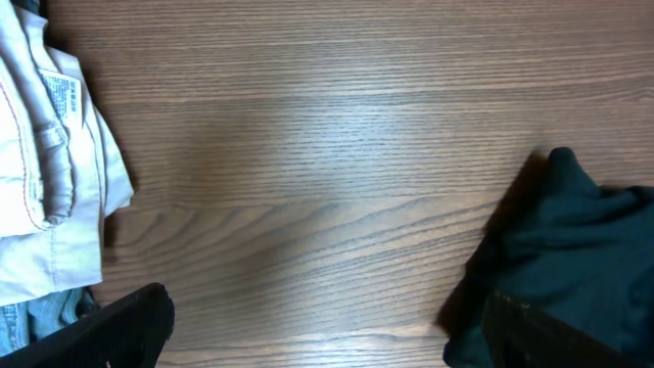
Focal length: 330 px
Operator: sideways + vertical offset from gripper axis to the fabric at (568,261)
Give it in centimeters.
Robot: 20.9 centimeters to the right / 11.3 centimeters down
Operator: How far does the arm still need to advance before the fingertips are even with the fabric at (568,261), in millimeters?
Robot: 157 millimeters
